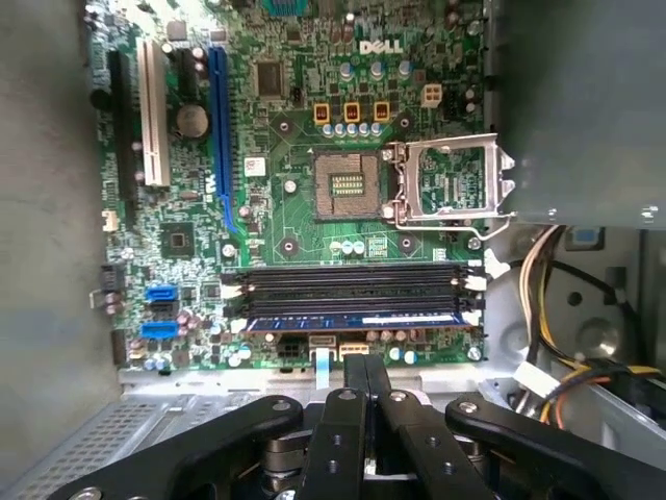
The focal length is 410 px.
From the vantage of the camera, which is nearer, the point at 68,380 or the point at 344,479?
the point at 344,479

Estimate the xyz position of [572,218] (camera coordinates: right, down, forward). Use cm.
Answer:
(10.3, -1.6, 17.6)

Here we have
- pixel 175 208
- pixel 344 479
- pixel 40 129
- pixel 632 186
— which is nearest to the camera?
pixel 344 479

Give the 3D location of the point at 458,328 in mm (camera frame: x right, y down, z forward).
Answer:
(81, 48, 268)

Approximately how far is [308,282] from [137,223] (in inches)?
4.59

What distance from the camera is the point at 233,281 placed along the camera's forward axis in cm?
24.8

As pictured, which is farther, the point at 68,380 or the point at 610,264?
the point at 610,264

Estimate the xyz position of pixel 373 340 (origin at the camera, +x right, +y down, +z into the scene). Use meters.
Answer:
(0.025, 0.053, 0.259)

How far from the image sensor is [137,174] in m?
0.250

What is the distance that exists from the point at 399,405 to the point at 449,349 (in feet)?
0.553

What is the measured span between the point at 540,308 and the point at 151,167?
0.260m

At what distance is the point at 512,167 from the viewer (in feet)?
0.752

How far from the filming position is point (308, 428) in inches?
4.34

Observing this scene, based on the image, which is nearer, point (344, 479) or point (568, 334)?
point (344, 479)

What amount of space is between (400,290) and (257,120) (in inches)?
5.47

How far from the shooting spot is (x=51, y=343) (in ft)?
0.718

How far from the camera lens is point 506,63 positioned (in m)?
0.241

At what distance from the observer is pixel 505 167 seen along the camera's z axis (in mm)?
230

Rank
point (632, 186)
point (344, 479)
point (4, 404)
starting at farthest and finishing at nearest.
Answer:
point (4, 404)
point (632, 186)
point (344, 479)

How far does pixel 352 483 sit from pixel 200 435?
0.041m

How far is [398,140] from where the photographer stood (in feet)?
0.838

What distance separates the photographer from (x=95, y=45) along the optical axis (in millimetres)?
252

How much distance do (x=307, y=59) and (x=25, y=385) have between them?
9.24 inches
